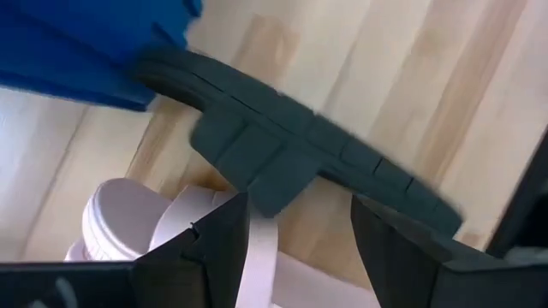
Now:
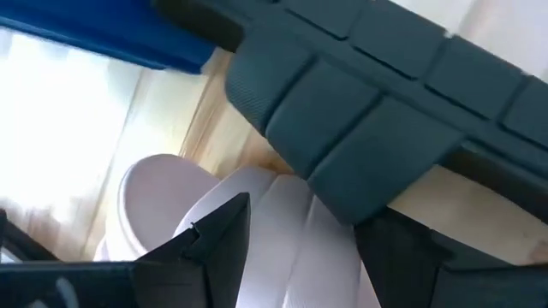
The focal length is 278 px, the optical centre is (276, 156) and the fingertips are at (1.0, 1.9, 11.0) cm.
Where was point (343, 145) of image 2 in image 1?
[263, 172]
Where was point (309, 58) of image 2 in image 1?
[244, 123]
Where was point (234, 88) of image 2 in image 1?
[195, 137]
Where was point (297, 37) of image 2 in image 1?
[237, 111]
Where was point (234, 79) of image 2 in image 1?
[199, 133]
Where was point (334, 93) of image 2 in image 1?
[257, 143]
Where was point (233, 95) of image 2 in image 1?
[194, 141]
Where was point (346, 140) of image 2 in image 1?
[265, 169]
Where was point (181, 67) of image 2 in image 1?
[130, 107]
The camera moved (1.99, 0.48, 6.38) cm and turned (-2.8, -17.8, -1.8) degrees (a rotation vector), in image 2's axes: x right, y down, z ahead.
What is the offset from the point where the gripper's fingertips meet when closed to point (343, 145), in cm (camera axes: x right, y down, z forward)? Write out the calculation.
Match in image 1: (263, 172)
Lens distortion: small, but the point shifts too little to triangulate reliably
Estimated depth ≈ 9.0 cm
Right of the camera = (x - centre x) × depth / focal length = (343 - 276) × 9.0 / 278 = 2.2 cm
Down from the camera = (y - centre y) × depth / focal length = (145 - 156) × 9.0 / 278 = -0.4 cm
From the fingertips = (right, down, depth) - fingertips = (2.2, -0.4, 9.0) - (1.0, 1.9, 11.0) = (1.2, -2.3, -2.0) cm
Would the fingertips close on that exact spot? no
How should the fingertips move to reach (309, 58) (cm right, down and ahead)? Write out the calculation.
Match in image 1: (244, 123)
Lens distortion: small
With the camera's turn undone = (244, 123) rotated by (2.8, 17.8, 1.8) degrees = (333, 109)
Parallax in y = 109 - 58 = 51 px
Pixels from centre = 109 - 156 = -47 px
Depth = (focal length × move down - pixels from centre × move ahead) / parallax = (278 × 0.48 - (-47) × 6.38) / 51 = (133.44 - (-299.86)) / 51 = 433.3 / 51 = 8.5 cm
Right of the camera = (x - centre x) × depth / focal length = (309 - 276) × 8.5 / 278 = 1.0 cm
Down from the camera = (y - centre y) × depth / focal length = (58 - 156) × 8.5 / 278 = -3.0 cm
From the fingertips = (right, down, depth) - fingertips = (1.0, -3.0, 8.5) - (1.0, 1.9, 11.0) = (0.0, -4.9, -2.5) cm
Would the fingertips close on that exact spot? no
